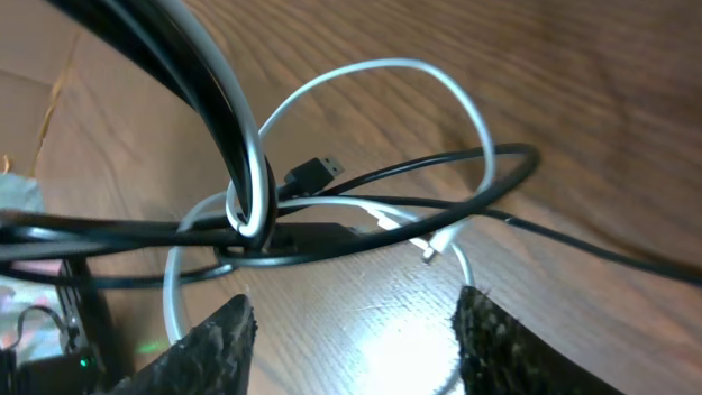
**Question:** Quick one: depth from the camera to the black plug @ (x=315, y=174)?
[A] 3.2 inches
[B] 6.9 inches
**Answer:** [B]

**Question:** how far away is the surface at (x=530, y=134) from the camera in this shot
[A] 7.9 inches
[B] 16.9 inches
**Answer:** [A]

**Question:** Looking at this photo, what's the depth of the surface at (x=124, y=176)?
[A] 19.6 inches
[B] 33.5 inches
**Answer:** [A]

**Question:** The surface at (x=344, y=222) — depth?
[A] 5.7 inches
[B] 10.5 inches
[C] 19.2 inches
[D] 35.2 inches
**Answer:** [B]

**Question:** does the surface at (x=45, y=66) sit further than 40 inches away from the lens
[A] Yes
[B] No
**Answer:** [B]

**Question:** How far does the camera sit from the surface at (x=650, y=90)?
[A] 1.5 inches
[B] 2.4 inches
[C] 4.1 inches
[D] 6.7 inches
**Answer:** [D]

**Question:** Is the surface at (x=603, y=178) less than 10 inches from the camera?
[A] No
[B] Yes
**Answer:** [B]

